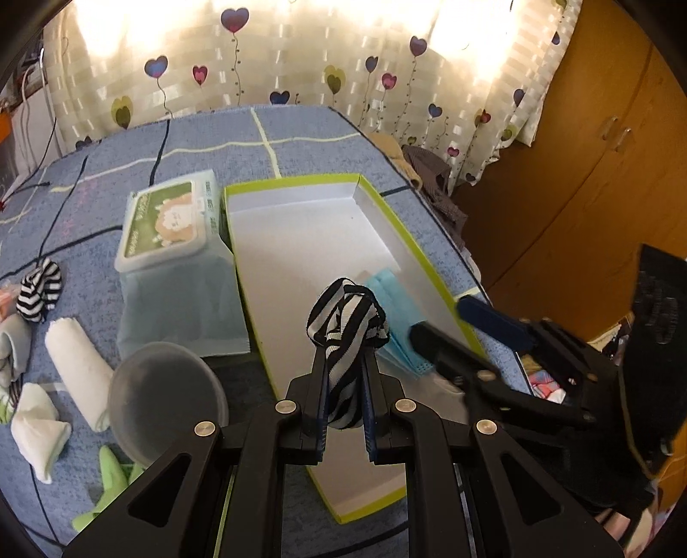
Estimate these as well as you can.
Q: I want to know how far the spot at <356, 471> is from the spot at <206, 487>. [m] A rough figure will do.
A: 0.13 meters
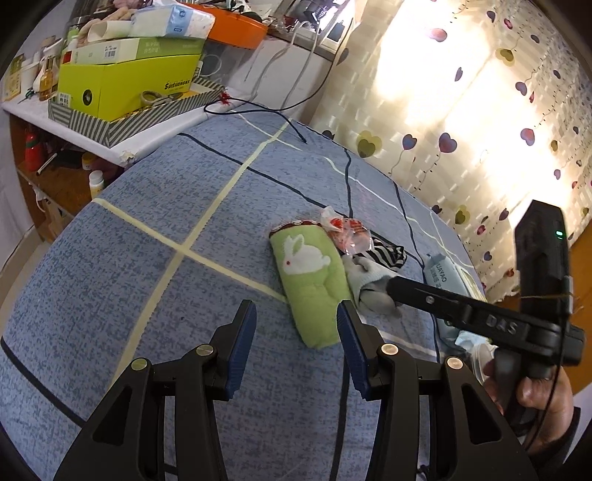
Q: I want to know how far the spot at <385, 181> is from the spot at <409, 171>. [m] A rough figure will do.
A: 0.18 meters
